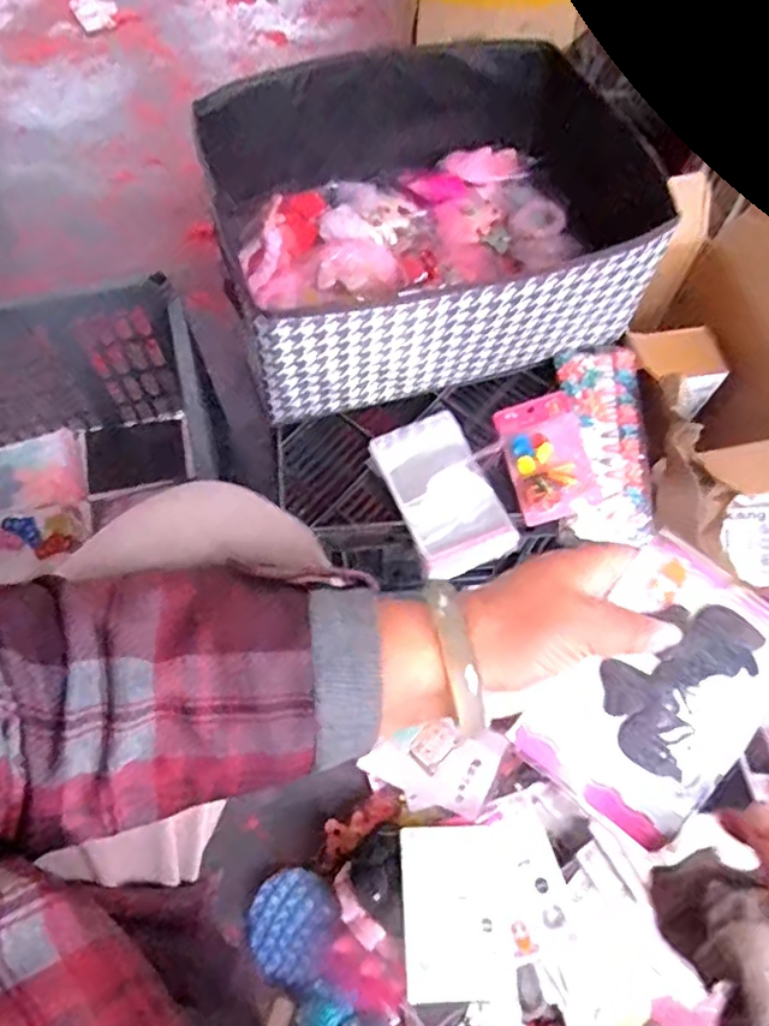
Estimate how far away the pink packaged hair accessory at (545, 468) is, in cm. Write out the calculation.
Opposite edges: (529, 400), (565, 518)
Physical size ≈ 12.7 cm
Size in pixels = √((565 - 529)² + (518 - 400)²) = 123 px
Focal length ≈ 670 px
Distance from the camera = focal length · physical size / size in pixels = 670 · 12.7 / 123 = 69.2 cm
